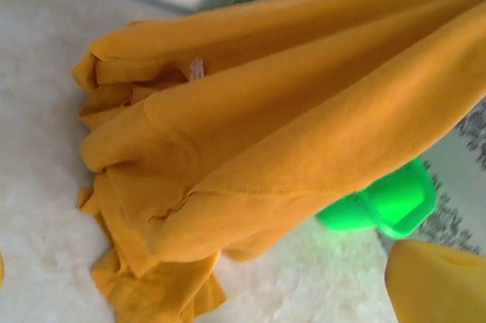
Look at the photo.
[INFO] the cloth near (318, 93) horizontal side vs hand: right
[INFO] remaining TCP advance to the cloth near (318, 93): 129mm
